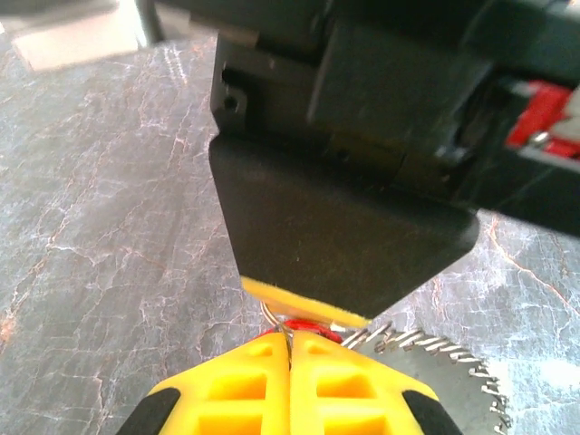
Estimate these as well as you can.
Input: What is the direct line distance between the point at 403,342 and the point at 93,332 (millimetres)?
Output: Somewhere around 193 mm.
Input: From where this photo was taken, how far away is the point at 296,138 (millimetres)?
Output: It's roughly 74 mm from the lens.
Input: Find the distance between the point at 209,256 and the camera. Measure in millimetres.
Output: The camera is 258 mm from the point at 209,256.
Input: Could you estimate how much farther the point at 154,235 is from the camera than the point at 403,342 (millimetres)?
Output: It's 149 mm farther away.
